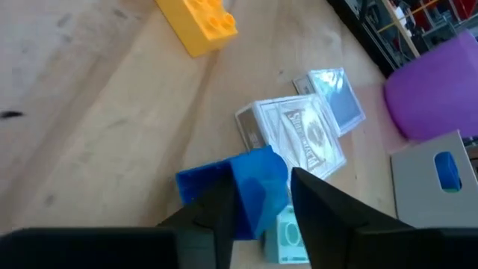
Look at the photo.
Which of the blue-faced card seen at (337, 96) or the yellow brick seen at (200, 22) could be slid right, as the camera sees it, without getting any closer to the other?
the blue-faced card

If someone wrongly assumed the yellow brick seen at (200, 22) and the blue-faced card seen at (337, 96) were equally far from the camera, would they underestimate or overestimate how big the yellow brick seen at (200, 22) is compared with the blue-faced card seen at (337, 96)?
overestimate

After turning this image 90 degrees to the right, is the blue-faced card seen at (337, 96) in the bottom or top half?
bottom

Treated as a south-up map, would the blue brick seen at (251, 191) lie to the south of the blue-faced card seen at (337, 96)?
no

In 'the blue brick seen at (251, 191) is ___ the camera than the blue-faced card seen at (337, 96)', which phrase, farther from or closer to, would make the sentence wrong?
farther from

